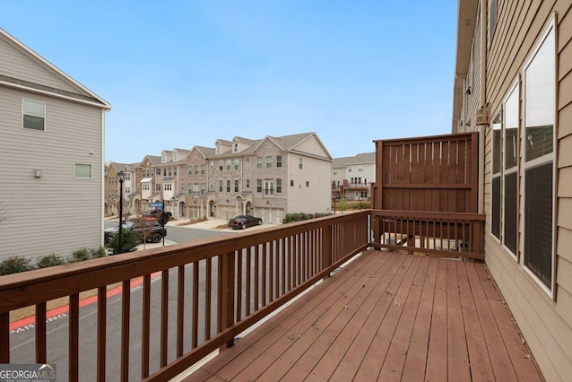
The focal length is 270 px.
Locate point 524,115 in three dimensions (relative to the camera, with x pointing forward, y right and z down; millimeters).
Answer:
(2171, 1910, -606)

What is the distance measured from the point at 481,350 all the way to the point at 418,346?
459 mm

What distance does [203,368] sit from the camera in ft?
5.91

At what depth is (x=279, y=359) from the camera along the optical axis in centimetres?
191

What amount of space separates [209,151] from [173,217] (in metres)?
8.28

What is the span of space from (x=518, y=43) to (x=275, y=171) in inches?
813

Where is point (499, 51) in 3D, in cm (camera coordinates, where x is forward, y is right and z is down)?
(322, 254, -165)

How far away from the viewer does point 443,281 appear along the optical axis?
366 centimetres

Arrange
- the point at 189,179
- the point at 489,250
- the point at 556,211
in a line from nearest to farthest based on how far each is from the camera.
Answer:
the point at 556,211
the point at 489,250
the point at 189,179

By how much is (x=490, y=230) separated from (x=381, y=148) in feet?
8.26

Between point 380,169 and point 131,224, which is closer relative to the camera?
point 380,169

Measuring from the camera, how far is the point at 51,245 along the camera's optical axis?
9.69 meters

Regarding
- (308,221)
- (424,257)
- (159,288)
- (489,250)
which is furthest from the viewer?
(159,288)

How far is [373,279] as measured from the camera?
3.70m

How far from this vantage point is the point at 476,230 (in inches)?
178

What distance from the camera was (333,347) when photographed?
81.4 inches

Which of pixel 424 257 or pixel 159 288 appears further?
pixel 159 288

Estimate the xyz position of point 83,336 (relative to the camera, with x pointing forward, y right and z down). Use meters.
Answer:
(5.02, -3.75, 2.70)

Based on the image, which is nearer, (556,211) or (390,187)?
(556,211)

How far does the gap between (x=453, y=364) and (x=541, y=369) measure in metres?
0.52

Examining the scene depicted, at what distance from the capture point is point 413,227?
206 inches

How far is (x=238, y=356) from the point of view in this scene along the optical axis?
1.94 meters

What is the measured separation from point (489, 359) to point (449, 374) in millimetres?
428
